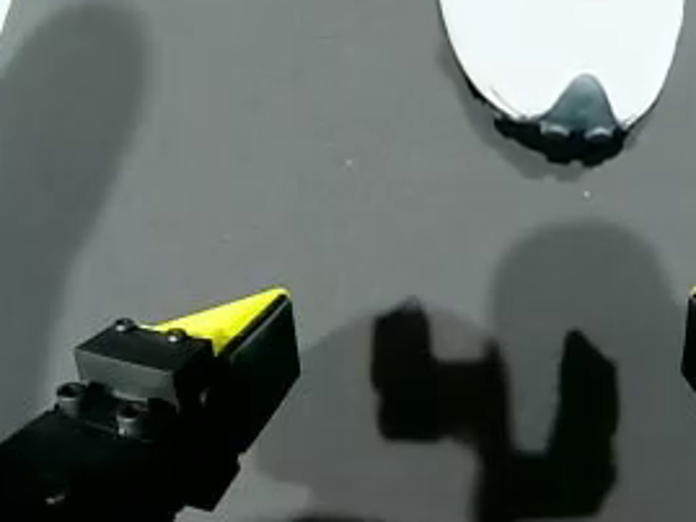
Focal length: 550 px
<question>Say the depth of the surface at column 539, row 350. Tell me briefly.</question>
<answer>Roughly 20.1 centimetres from the viewpoint.</answer>
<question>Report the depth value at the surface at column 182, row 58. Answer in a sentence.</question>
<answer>It's roughly 25.8 centimetres from the lens.</answer>
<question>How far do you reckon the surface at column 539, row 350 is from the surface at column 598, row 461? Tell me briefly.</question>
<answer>Roughly 5.2 centimetres in a straight line.</answer>
